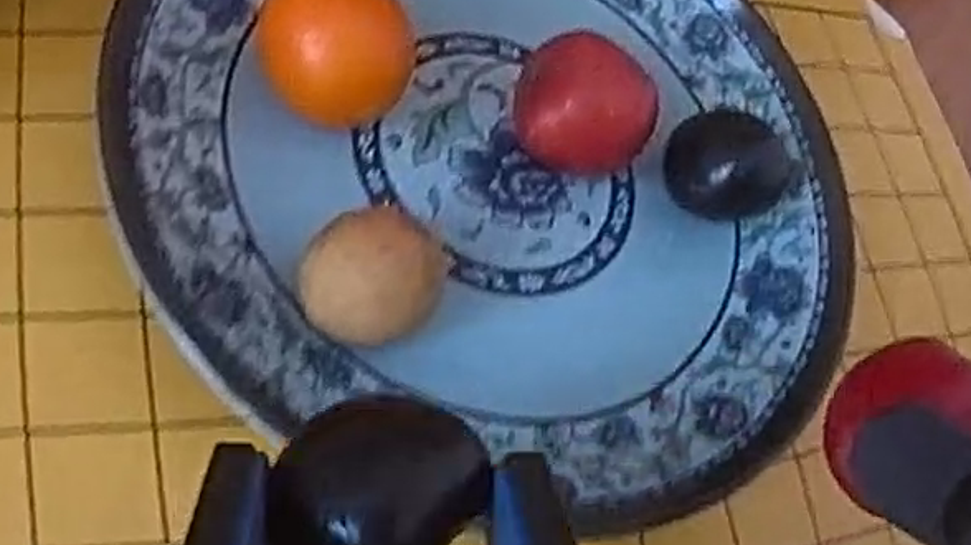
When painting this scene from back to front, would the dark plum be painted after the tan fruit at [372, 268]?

yes

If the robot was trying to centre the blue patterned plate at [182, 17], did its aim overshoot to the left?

no

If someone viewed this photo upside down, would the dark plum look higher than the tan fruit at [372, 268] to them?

yes

